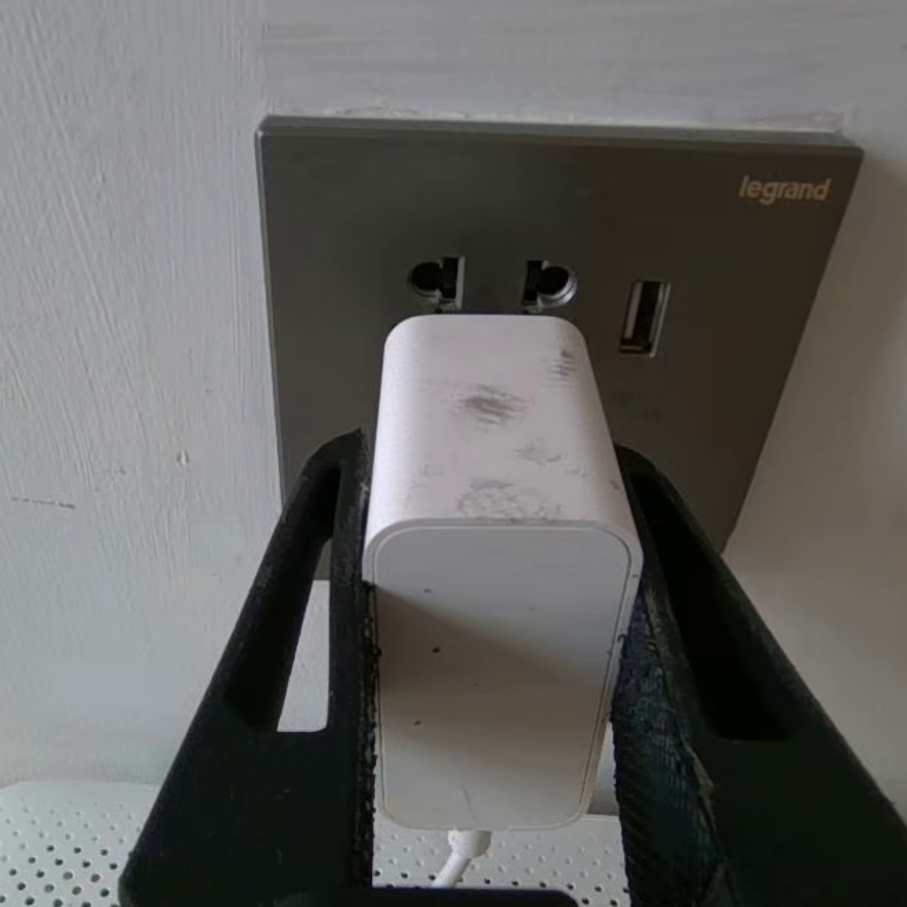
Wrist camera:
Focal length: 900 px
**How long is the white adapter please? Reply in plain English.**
7.1 centimetres or so.

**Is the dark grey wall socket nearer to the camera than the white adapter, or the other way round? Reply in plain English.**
The white adapter, by the look of it.

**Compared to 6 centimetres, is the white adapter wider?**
No

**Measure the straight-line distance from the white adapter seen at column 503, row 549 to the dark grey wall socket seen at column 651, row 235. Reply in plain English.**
My estimate is 6.2 centimetres.

